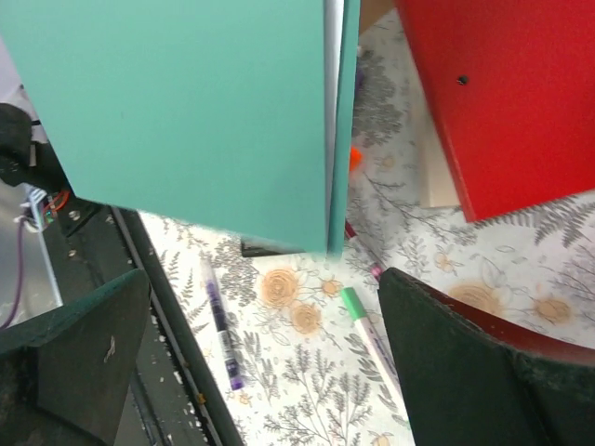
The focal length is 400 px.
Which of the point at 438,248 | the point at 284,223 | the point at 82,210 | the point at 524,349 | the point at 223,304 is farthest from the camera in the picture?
the point at 82,210

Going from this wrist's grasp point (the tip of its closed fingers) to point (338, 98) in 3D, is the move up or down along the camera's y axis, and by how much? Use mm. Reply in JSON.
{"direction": "up", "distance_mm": 79}

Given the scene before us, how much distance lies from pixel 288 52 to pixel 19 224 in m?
0.608

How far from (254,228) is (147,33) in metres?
0.124

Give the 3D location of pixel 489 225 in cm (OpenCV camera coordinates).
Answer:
(15.9, 0.2, 34.8)

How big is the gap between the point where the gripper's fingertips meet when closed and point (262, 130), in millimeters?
93

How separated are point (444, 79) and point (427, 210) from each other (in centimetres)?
11.1

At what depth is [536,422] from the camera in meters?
0.065

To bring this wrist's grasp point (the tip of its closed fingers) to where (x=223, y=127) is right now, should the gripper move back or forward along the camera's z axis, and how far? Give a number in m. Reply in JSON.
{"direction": "forward", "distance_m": 0.071}

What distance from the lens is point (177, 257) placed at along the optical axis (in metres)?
0.463

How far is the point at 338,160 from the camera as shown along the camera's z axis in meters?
0.216

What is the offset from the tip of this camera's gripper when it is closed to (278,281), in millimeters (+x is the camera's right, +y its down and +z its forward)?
(-7, 39, 256)

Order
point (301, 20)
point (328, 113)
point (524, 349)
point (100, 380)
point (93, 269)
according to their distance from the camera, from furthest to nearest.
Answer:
point (93, 269) → point (328, 113) → point (301, 20) → point (100, 380) → point (524, 349)

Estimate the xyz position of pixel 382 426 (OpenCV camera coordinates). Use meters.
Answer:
(0.069, 0.166, 0.330)

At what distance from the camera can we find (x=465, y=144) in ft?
1.070

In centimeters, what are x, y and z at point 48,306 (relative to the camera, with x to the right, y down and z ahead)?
(-34.0, 11.4, 52.0)

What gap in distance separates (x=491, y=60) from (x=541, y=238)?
14.5 centimetres

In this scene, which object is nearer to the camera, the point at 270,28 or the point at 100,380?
the point at 100,380

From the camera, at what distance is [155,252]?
1.587ft

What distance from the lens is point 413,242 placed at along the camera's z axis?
0.367m

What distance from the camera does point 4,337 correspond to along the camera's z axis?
0.258 ft

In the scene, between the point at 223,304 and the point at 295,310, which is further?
the point at 223,304

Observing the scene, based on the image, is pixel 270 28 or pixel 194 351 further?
pixel 194 351

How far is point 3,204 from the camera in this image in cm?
63.9

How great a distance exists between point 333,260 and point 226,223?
0.512 ft

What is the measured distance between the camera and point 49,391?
3.01 inches

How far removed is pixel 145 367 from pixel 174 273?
0.108 m
